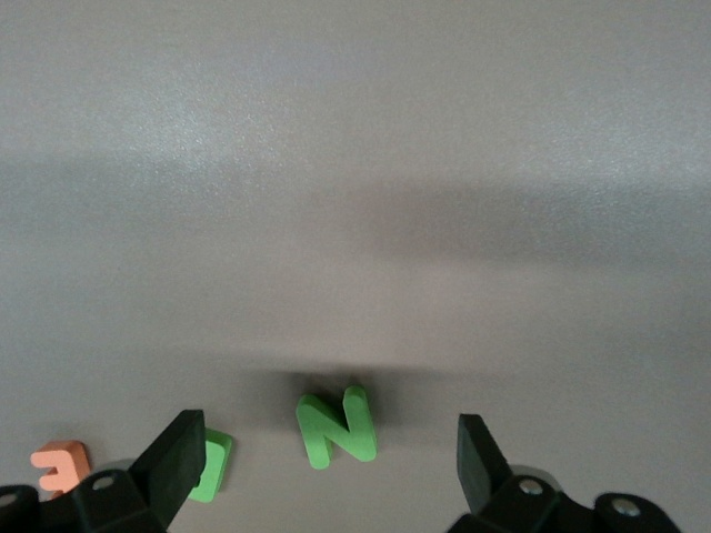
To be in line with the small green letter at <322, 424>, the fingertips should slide 0.5cm left.
